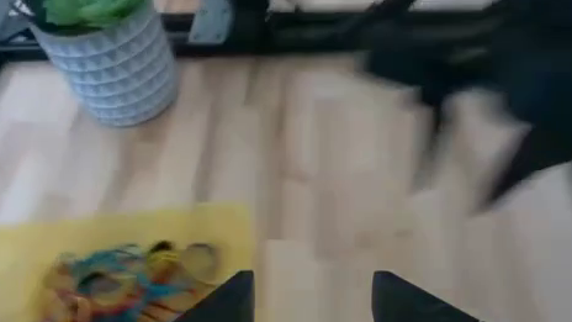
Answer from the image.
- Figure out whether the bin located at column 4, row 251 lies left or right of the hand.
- Easy: left.
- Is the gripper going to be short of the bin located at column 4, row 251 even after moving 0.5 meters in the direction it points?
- No
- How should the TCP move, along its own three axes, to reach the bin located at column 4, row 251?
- Shift 0.302 meters to the left, 0.120 meters down and 0.285 meters forward.
